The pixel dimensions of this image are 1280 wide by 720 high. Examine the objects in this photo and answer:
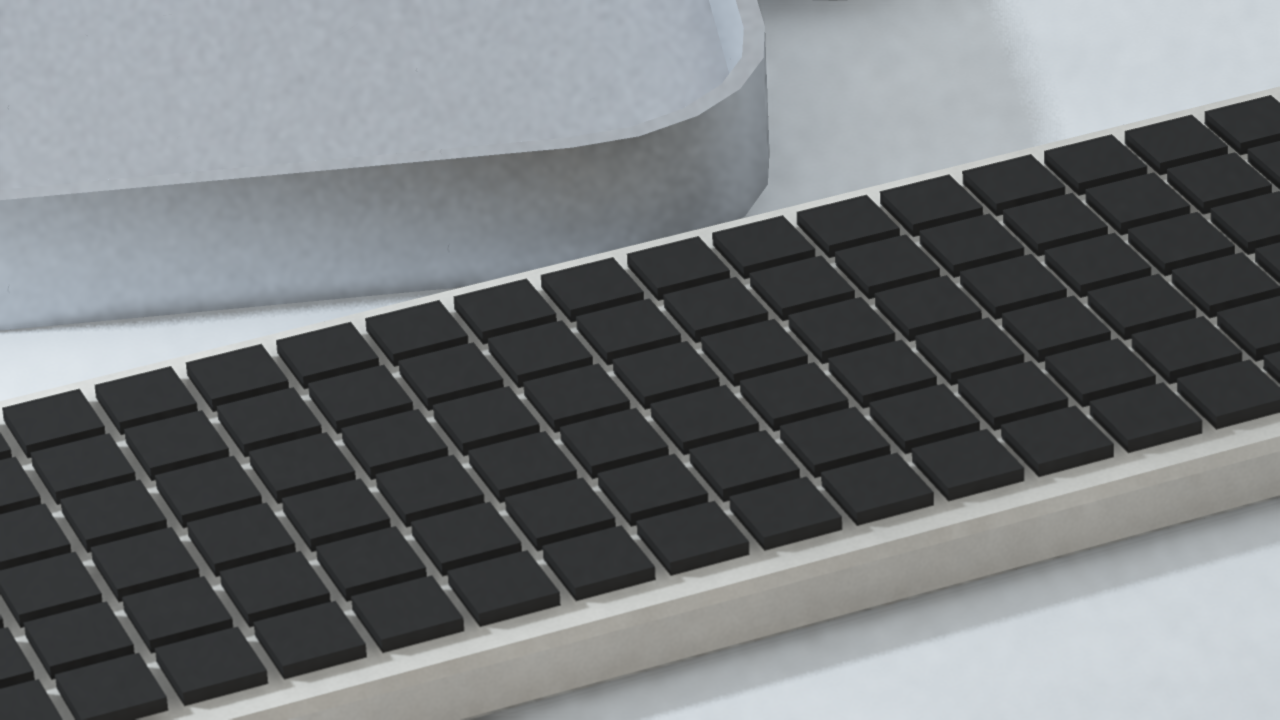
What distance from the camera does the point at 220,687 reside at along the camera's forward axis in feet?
3.092

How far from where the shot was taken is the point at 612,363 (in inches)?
40.88

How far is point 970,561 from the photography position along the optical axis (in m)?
0.985

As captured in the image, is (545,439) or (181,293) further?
(181,293)

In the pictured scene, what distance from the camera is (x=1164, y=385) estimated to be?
101.6 centimetres

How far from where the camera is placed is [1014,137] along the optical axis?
114.2cm

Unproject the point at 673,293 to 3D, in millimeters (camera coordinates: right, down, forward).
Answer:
(7, -13, 1056)

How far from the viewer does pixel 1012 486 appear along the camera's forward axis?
99.3 centimetres

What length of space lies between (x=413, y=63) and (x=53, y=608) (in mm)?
246

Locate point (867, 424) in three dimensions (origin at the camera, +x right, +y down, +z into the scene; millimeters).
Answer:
(44, 12, 1009)

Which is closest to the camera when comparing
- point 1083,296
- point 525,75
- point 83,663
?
point 83,663

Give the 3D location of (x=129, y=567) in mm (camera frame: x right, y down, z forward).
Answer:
(-95, 39, 976)

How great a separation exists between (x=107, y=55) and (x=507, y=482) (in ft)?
0.766

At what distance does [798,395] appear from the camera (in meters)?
1.019

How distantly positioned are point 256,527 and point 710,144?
16.1cm

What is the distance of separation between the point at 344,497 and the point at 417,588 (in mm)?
36

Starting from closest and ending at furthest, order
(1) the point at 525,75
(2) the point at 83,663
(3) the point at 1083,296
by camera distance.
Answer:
(2) the point at 83,663, (3) the point at 1083,296, (1) the point at 525,75

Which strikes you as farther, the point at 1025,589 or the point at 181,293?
the point at 181,293

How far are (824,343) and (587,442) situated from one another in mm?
58

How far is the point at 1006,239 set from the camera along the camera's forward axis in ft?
3.506

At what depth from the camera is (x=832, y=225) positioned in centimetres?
107.7

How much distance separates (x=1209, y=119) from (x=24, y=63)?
0.271 meters
